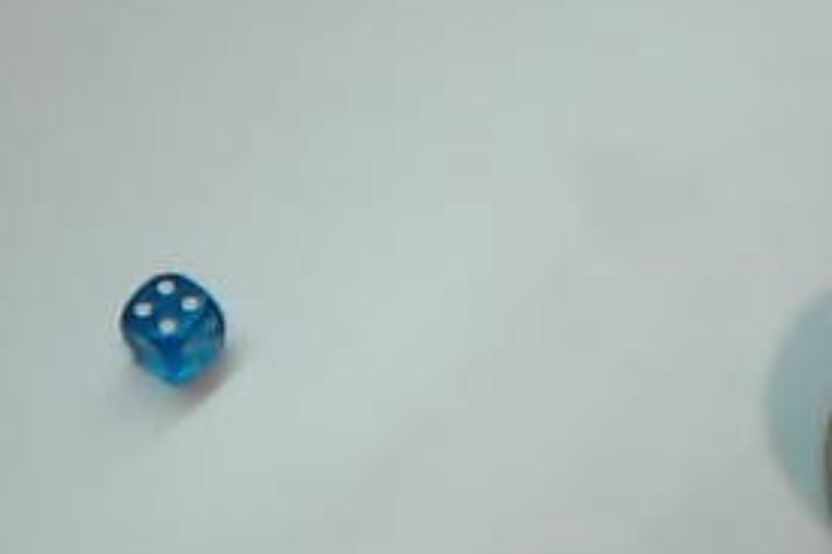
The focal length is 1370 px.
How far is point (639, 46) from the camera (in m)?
0.245
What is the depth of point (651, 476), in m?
0.199
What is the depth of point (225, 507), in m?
0.197
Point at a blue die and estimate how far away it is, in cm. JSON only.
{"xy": [170, 322], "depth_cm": 20.0}
